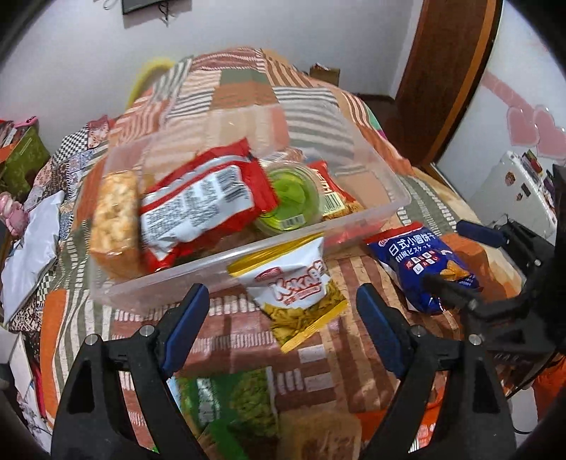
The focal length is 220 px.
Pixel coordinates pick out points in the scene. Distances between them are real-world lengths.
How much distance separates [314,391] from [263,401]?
0.04 meters

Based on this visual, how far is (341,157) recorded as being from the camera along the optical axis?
0.32m

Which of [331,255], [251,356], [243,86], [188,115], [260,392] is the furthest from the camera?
[243,86]

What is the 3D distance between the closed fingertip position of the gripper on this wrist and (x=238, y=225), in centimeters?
4.9

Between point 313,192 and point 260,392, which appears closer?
point 260,392

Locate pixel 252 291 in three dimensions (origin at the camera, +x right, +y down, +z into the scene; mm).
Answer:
(-22, 45, 148)

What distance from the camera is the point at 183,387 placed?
0.376ft

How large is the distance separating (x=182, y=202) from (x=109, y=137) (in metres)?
0.48

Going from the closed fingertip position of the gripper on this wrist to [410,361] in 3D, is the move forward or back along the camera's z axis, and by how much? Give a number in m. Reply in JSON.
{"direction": "back", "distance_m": 0.073}

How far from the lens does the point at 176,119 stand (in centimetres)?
28.2

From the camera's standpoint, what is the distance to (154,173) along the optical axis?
0.763ft

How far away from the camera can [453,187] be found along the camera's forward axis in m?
1.05

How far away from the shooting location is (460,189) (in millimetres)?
1004

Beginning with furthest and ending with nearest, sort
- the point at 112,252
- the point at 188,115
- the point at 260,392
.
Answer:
1. the point at 188,115
2. the point at 260,392
3. the point at 112,252

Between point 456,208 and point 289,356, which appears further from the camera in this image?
point 456,208

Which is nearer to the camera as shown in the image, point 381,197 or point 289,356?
point 289,356

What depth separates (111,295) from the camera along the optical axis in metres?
0.10

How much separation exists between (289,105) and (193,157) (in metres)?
0.19

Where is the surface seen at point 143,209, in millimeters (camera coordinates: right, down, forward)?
(-105, -14, 139)

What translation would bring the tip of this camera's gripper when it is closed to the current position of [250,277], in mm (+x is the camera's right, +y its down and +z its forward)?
(-21, -4, 4)

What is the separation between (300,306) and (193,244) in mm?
84

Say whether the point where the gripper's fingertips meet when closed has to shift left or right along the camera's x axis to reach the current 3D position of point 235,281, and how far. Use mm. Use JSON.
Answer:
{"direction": "left", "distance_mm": 39}

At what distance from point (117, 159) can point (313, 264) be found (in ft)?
0.71

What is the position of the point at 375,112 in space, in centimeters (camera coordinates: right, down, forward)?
(86.7, -109.7, 171.4)

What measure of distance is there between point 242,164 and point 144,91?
4.699 feet

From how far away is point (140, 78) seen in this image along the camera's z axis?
0.88 meters

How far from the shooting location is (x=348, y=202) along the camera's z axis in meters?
0.20
